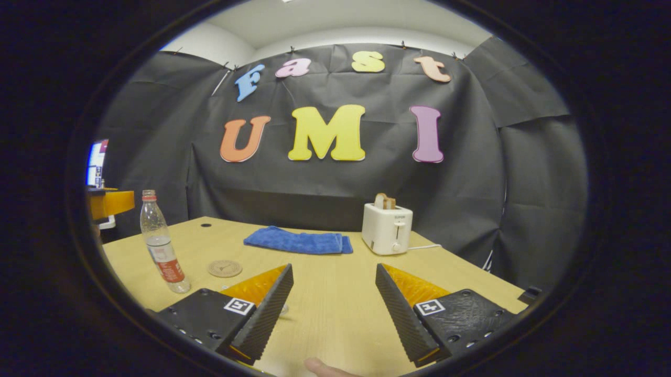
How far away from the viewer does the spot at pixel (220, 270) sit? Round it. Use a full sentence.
From the lens, the spot at pixel (220, 270) is about 0.34m away.
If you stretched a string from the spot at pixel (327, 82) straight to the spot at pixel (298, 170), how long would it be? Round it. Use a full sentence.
The spot at pixel (327, 82) and the spot at pixel (298, 170) sit about 0.62m from each other.
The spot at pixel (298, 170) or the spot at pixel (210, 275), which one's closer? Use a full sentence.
Depth-wise, of the spot at pixel (210, 275) and the spot at pixel (298, 170), the nearer is the spot at pixel (210, 275).
